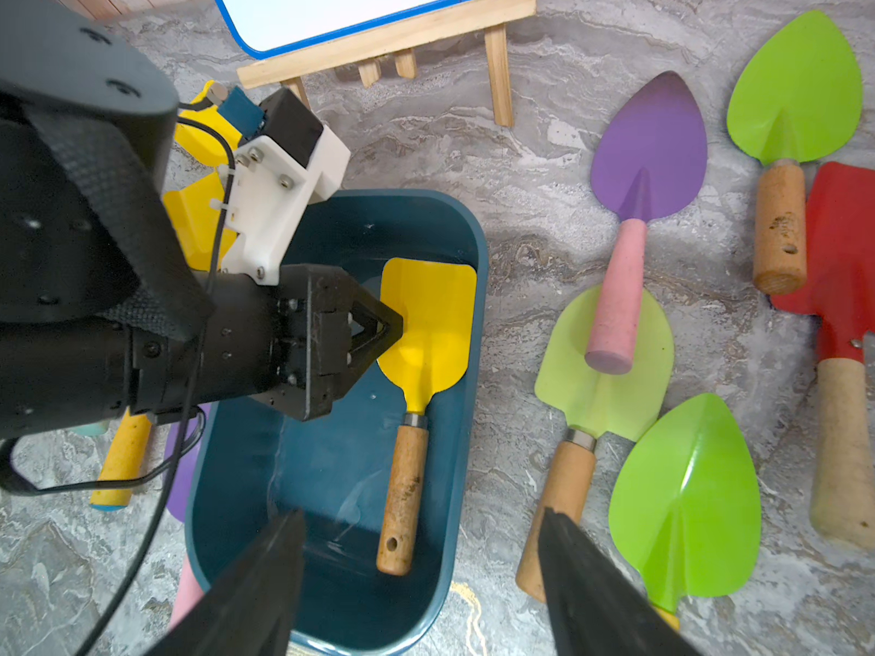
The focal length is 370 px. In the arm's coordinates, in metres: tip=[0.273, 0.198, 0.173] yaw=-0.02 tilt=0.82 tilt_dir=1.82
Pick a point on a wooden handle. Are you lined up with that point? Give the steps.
Wooden handle: pixel (844, 507)
Where the gripper would land if lowered straight down: (491, 485)
Offset right in the picture: about 0.162 m
Offset up in the picture: about -0.001 m
Picture right, in the arm's axes = (cos(yaw), sin(yaw)) = (cos(-0.02), sin(-0.02)) = (1.000, -0.020)
Picture up, in the arm's axes = (-sin(yaw), cos(yaw)) = (0.020, 1.000)
Move = offset right * picture right + offset up * picture up = 0.162 * (1.000, -0.020) + (-0.001) * (0.020, 1.000) = (0.162, -0.004) m
Goal = tip + move = (0.273, 0.198) + (0.162, -0.004) = (0.435, 0.194) m
Distance to move = sqrt(0.162^2 + (-0.004)^2) = 0.162 m
Lined up (within 0.02 m)? 0.162 >= 0.02, so no
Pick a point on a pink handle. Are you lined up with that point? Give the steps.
Pink handle: pixel (614, 331)
Where the gripper would land if lowered straight down: (491, 485)
Offset right in the picture: about 0.079 m
Offset up in the picture: about 0.083 m
Picture right, in the arm's axes = (cos(yaw), sin(yaw)) = (cos(-0.02), sin(-0.02)) = (1.000, -0.020)
Picture up, in the arm's axes = (-sin(yaw), cos(yaw)) = (0.020, 1.000)
Move = offset right * picture right + offset up * picture up = 0.079 * (1.000, -0.020) + 0.083 * (0.020, 1.000) = (0.081, 0.081) m
Goal = tip + move = (0.273, 0.198) + (0.081, 0.081) = (0.354, 0.279) m
Distance to move = sqrt(0.081^2 + 0.081^2) = 0.115 m
Lined up (within 0.02 m)? 0.115 >= 0.02, so no
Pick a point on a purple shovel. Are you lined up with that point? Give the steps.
Purple shovel: pixel (651, 158)
Where the gripper would land if lowered straight down: (491, 485)
Offset right in the picture: about 0.127 m
Offset up in the picture: about 0.212 m
Picture right, in the arm's axes = (cos(yaw), sin(yaw)) = (cos(-0.02), sin(-0.02)) = (1.000, -0.020)
Picture up, in the arm's axes = (-sin(yaw), cos(yaw)) = (0.020, 1.000)
Move = offset right * picture right + offset up * picture up = 0.127 * (1.000, -0.020) + 0.212 * (0.020, 1.000) = (0.131, 0.209) m
Goal = tip + move = (0.273, 0.198) + (0.131, 0.209) = (0.404, 0.407) m
Distance to move = sqrt(0.131^2 + 0.209^2) = 0.247 m
Lined up (within 0.02 m)? 0.247 >= 0.02, so no
